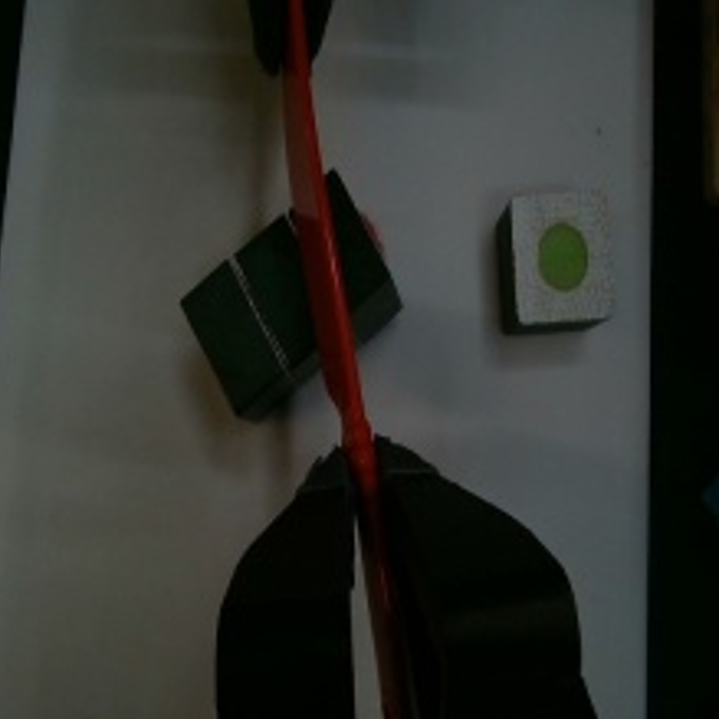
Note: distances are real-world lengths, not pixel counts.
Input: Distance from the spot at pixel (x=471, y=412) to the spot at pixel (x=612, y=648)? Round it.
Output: Close to 8cm.
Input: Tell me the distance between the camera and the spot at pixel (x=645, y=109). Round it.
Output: Roughly 20cm from the viewpoint.
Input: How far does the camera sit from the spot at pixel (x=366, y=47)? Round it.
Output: It's roughly 20cm from the lens.
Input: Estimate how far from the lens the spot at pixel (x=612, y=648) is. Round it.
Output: That's 18cm.
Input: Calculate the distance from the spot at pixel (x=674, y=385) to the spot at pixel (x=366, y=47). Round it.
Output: Close to 15cm.
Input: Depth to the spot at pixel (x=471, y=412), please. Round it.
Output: Roughly 19cm from the viewpoint.
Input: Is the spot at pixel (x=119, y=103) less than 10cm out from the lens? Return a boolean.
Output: False
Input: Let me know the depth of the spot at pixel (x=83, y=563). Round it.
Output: About 18cm.
